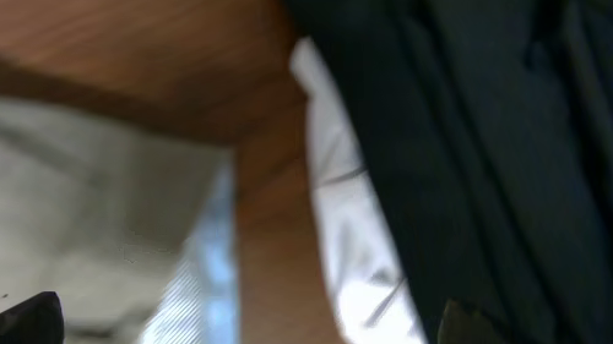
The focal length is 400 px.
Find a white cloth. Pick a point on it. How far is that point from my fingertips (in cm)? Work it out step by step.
Where the fingertips would meet: pixel (250, 327), depth ~ 9.5 cm
White cloth: pixel (379, 323), depth ~ 18.5 cm
Forward = object depth - fingertip depth = 18.5 - 9.5 = 9.0 cm
Right of the fingertips ~ 6.0 cm
Down from the fingertips ~ 3.2 cm
Total distance = sqrt(forward**2 + right**2 + down**2) = sqrt(9.0**2 + 6.0**2 + 3.2**2) = 11.3 cm
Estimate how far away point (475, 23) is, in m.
0.17
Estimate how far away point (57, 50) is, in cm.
20.4
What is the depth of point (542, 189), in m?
0.17
